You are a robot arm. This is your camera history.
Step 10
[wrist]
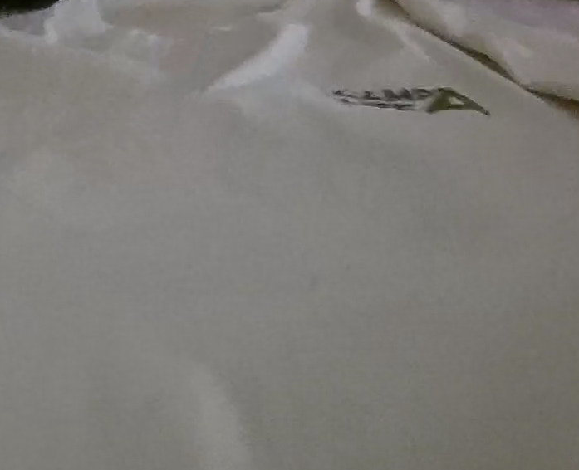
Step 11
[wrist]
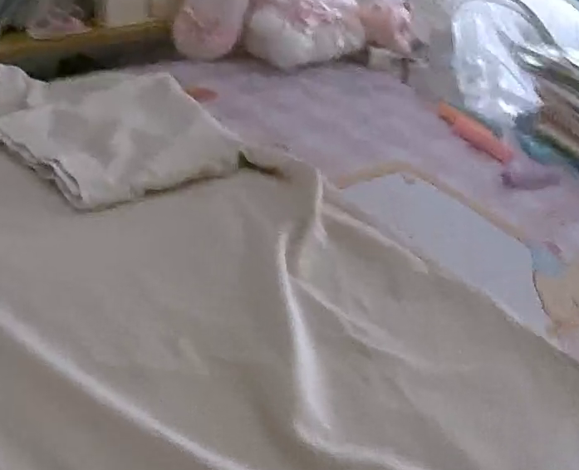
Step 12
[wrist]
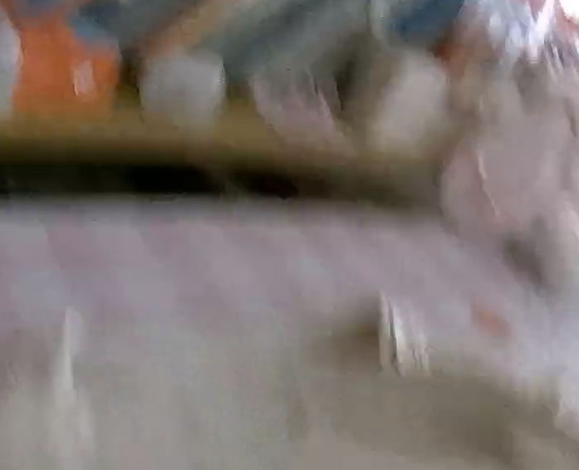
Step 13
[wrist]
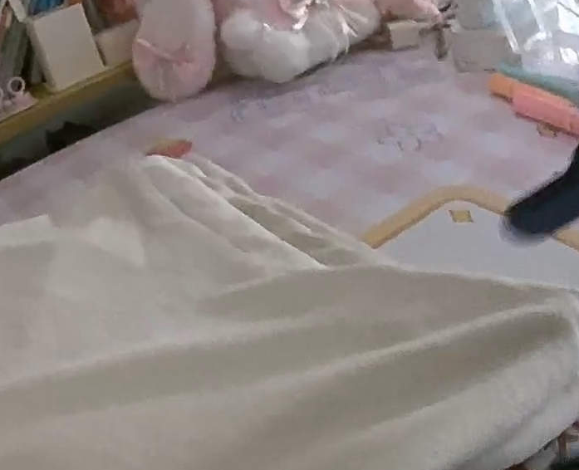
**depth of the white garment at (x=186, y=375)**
It's about 21.1 cm away.

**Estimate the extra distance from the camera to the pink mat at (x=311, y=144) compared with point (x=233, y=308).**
Roughly 18.4 cm farther from the camera.

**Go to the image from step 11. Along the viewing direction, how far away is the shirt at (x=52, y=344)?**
Close to 28.4 cm.

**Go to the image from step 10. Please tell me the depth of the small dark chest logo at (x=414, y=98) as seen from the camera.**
The depth is 31.2 cm.

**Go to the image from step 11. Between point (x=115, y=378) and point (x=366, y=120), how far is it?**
I get 39.9 cm.

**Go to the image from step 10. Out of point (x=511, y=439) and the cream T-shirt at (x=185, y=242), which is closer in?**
Going with point (x=511, y=439).

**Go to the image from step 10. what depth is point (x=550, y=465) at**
The depth is 16.3 cm.

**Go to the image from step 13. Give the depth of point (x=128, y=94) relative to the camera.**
Somewhere near 58.6 cm.

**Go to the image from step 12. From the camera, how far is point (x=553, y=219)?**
I'd estimate 48.3 cm.

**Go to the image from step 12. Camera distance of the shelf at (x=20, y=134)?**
Close to 30.3 cm.

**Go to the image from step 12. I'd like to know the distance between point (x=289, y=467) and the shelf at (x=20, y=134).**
Best guess: 21.4 cm.

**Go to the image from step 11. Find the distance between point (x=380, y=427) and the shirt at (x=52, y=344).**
approx 16.1 cm

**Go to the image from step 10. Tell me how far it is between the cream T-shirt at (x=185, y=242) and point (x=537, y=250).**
approx 13.7 cm

